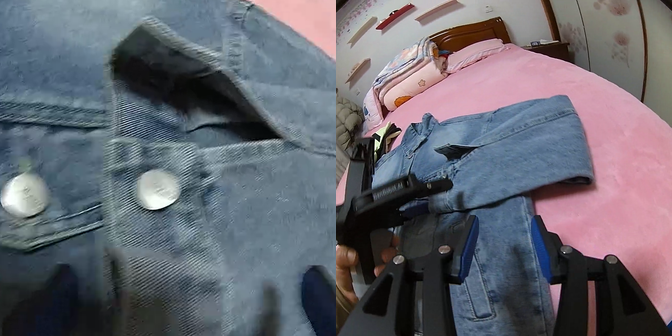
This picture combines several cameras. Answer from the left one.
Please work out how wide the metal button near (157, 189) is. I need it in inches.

Around 0.7 inches across.

